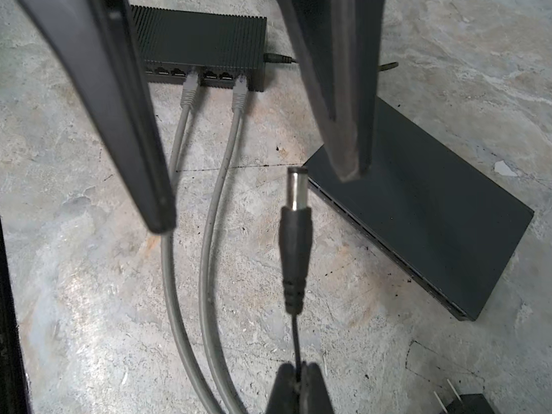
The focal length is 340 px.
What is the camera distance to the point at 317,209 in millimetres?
281

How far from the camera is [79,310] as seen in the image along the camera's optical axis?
0.814 feet

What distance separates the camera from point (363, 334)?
0.244 meters

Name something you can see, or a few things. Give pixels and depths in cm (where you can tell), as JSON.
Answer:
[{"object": "flat black box", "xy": [427, 225], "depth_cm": 25.0}, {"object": "thin cord", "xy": [295, 339]}]

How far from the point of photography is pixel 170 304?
0.798 ft

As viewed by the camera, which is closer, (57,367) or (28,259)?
(57,367)

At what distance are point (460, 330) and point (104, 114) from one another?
267 millimetres

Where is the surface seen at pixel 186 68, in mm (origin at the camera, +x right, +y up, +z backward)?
(-79, 117, -304)

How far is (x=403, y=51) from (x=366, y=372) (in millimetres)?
299

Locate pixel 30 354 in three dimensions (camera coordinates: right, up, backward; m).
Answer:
(-0.158, -0.089, -0.237)

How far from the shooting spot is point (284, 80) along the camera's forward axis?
1.089 ft

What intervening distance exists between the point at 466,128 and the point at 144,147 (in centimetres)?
33.1

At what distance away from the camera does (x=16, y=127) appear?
11.97 inches

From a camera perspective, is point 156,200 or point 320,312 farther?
point 320,312

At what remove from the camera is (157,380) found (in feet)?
0.762

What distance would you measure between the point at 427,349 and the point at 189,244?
0.187m

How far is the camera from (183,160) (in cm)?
29.5

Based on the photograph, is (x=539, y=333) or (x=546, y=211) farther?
(x=546, y=211)
